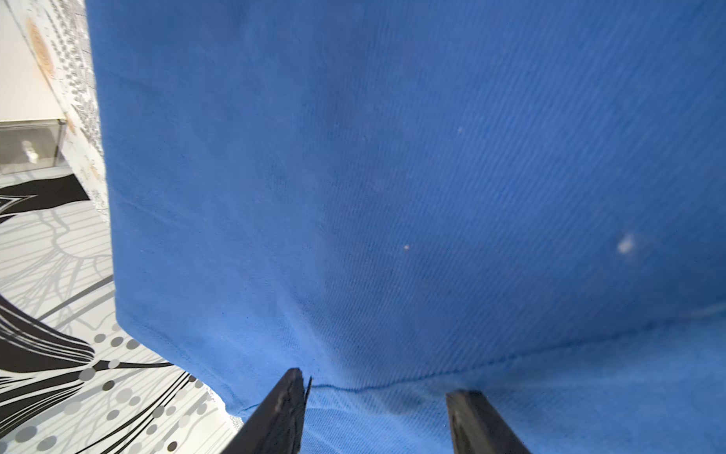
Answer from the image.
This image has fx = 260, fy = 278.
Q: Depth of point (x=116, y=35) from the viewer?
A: Looks like 10.1 cm.
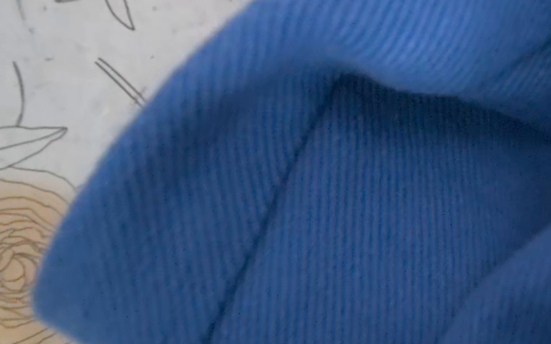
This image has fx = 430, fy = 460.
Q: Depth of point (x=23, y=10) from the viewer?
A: Looks like 10.3 cm.
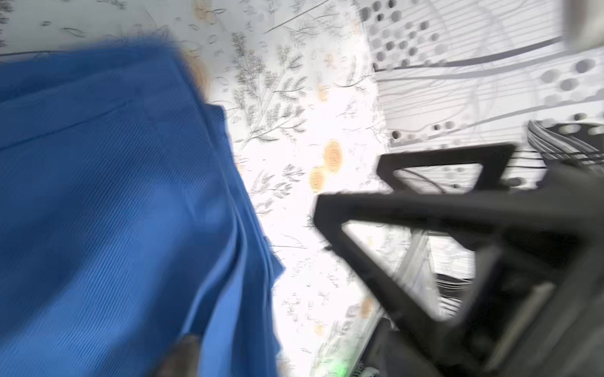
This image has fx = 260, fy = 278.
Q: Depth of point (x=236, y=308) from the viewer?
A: Looks like 20.1 cm.
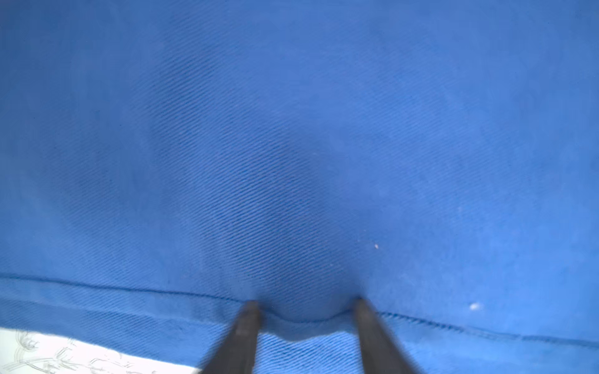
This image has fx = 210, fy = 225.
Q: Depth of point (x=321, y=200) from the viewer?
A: Looks like 9.1 cm.
